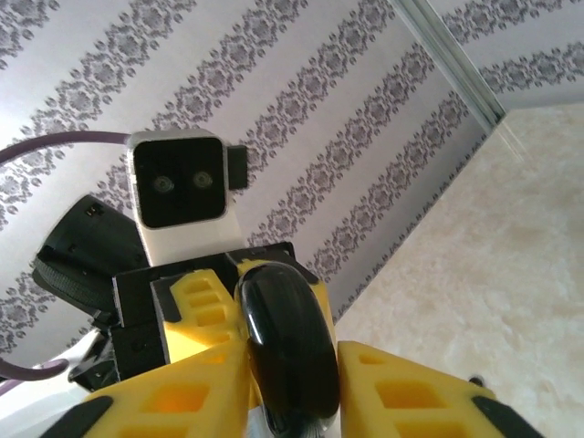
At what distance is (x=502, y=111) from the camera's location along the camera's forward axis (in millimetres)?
777

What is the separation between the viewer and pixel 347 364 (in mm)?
78

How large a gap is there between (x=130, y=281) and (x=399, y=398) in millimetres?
132

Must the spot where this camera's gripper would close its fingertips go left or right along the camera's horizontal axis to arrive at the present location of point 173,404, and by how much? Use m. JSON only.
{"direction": "left", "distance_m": 0.024}

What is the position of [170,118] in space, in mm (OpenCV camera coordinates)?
(-214, -184, 627)

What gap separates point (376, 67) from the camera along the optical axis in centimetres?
71.5

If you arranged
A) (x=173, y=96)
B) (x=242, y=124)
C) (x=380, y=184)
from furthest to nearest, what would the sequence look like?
(x=380, y=184), (x=242, y=124), (x=173, y=96)

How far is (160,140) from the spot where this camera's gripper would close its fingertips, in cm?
11.0

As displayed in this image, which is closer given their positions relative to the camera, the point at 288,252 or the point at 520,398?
the point at 288,252

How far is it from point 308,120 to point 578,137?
44.9 cm

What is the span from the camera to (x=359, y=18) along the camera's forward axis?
684mm

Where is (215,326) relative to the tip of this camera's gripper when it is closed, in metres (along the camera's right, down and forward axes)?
(-0.026, -0.002, 0.024)

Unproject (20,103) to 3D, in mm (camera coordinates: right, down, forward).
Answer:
(-428, -188, 559)

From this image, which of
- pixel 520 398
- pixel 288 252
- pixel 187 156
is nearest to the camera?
pixel 187 156

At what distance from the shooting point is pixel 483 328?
48.5cm

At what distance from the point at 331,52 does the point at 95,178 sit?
1.599ft

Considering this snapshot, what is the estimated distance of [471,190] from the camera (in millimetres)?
681

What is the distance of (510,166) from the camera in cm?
63.8

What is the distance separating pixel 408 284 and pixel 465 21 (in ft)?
1.64

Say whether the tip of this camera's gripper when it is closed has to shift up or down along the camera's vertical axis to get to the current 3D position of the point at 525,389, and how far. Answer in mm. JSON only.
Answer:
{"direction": "down", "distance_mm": 152}

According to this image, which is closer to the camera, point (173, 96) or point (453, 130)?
point (173, 96)

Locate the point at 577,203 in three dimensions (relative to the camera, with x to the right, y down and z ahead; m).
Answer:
(0.399, -0.028, 0.497)

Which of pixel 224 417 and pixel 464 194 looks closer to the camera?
pixel 224 417

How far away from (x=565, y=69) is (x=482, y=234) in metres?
0.31

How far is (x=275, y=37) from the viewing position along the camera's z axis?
64.8 centimetres

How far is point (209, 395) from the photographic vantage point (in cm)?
6.5
